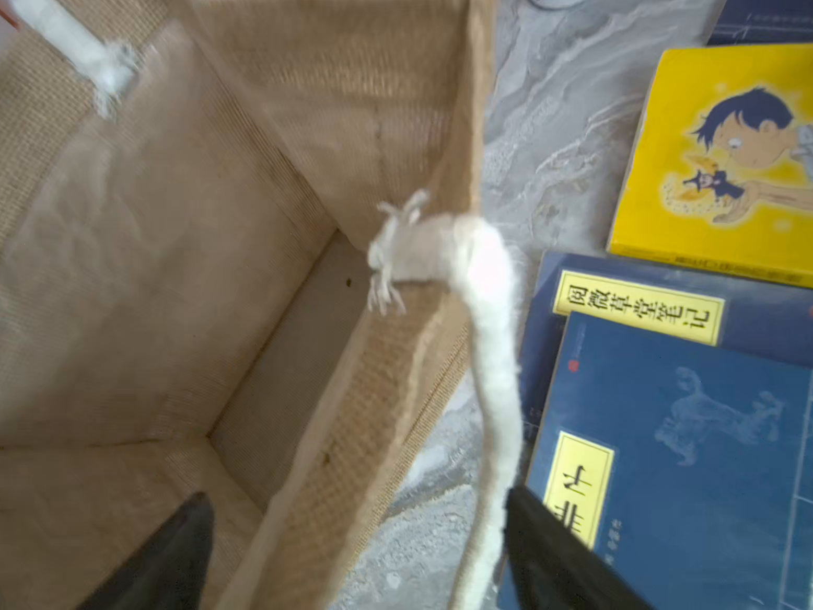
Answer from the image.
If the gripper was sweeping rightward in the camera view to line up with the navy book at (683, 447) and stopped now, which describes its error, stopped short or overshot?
stopped short

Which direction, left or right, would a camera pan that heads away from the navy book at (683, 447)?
left

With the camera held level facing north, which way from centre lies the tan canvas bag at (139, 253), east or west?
west

